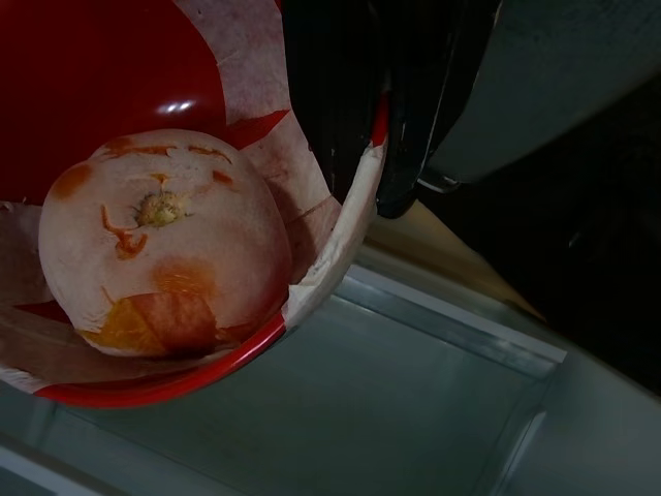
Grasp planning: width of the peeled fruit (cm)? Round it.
Around 6 cm, I'd say.

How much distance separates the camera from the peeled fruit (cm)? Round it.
The peeled fruit sits about 10 cm away.

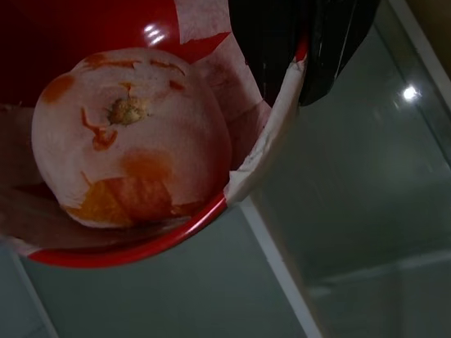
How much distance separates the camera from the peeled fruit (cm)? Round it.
The peeled fruit sits about 10 cm away.

